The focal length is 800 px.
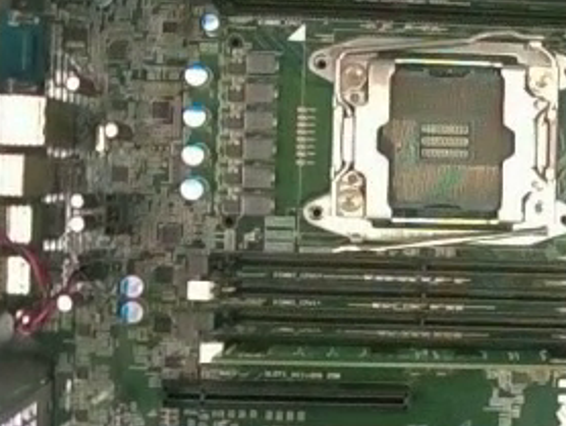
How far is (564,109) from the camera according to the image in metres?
0.295

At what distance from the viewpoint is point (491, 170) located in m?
0.296

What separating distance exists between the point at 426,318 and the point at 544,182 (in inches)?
2.70

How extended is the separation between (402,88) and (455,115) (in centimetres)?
2.2

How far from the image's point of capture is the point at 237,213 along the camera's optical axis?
0.309 meters

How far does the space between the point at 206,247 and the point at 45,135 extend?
7.0cm

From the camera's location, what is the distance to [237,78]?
0.308m

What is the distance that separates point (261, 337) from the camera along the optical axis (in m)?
0.307

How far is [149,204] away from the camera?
0.314 metres

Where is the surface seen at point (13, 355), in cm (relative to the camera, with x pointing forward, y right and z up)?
(31.4, -9.8, -5.2)

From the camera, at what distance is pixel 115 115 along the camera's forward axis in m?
0.314

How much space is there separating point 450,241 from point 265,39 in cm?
10.4

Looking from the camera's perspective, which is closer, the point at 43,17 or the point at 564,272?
the point at 564,272

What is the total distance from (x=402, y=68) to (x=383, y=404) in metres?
0.126

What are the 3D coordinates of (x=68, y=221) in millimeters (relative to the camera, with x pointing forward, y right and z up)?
(310, -78, -3)

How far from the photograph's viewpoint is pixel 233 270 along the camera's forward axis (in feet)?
1.003

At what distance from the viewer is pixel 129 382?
0.318 m

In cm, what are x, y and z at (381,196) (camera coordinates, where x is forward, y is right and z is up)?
(29.7, 3.7, 0.6)

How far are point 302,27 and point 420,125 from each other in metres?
0.058
